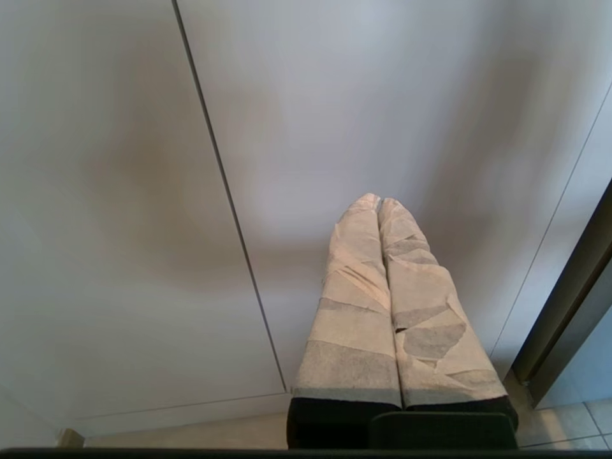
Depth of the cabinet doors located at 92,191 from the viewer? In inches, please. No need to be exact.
I'd estimate 20 in.
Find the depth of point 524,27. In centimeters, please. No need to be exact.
Looks like 41 cm.
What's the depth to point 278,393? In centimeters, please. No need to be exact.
It's about 94 cm away.
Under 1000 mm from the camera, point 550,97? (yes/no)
Yes
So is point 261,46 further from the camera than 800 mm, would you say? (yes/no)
No
